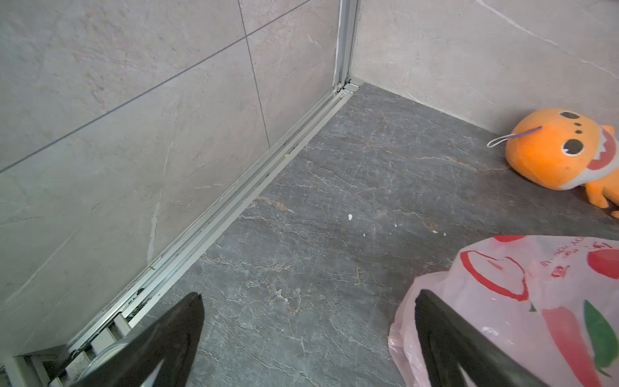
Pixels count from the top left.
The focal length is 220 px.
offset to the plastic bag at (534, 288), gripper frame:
19.9 cm to the right, then 7.3 cm down, then 6.9 cm forward
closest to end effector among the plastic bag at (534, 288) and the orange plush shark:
plastic bag
